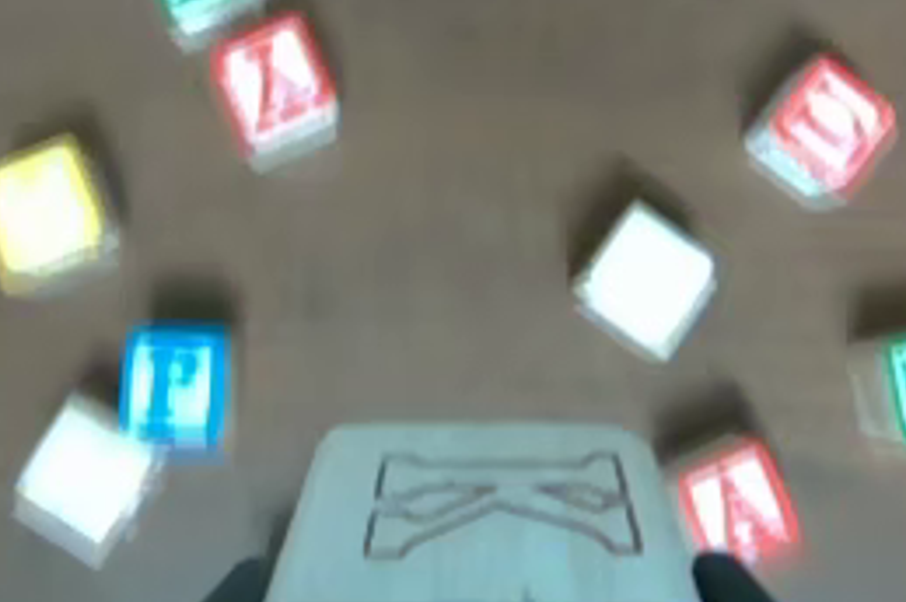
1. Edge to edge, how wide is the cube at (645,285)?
3.5 cm.
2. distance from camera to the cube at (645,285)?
34.5 cm.
